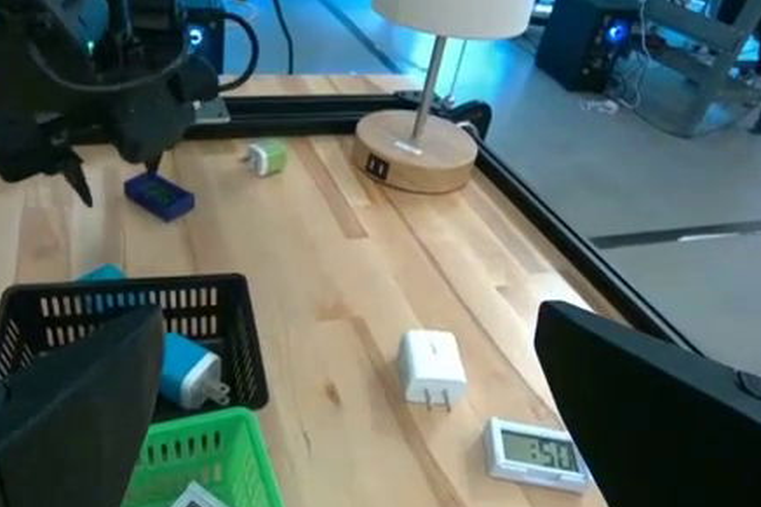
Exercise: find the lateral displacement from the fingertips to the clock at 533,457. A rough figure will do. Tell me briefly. Roughly 13 cm to the right.
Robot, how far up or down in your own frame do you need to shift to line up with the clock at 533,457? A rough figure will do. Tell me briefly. Nudge it 20 cm down.
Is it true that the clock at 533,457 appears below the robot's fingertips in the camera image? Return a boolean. True.
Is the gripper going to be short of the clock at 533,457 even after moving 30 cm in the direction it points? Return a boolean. false
